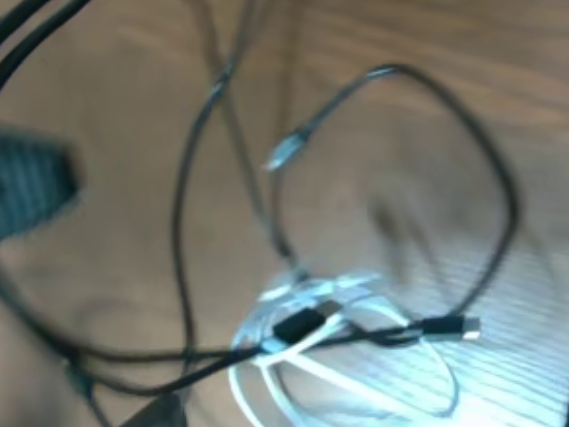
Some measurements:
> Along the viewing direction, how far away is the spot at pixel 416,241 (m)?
~0.364 m
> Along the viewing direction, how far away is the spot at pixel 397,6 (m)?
~0.368 m
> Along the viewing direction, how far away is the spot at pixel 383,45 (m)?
~0.374 m
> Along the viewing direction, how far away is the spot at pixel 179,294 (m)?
~0.471 m
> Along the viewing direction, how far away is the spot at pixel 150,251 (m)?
~0.486 m
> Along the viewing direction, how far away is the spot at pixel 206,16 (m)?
~0.450 m
